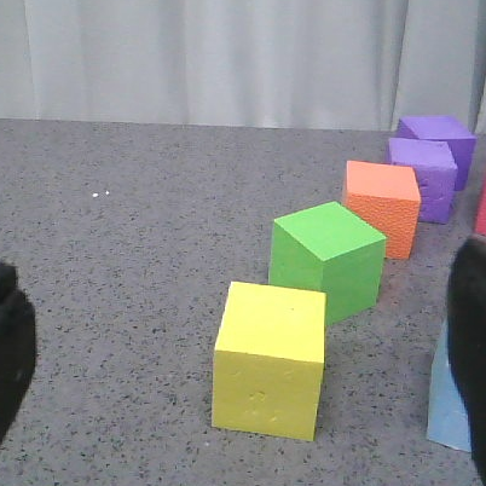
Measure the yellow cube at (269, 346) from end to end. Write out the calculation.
True span ≈ 8.3 cm
Edge pixels: (259, 432), (277, 288)
Span in pixels = √((277 − 259)² + (432 − 288)²) = 145 px
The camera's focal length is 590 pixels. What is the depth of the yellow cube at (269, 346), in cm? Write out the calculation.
Distance from the camera = focal length × true span ÷ span in pixels = 590 × 8.3 ÷ 145 = 33.8 cm
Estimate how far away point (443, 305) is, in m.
0.46
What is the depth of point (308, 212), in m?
0.45
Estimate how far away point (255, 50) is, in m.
0.71
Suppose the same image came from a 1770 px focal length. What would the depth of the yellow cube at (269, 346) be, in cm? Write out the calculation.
Distance from the camera = focal length × true span ÷ span in pixels = 1770 × 8.3 ÷ 145 = 101.3 cm
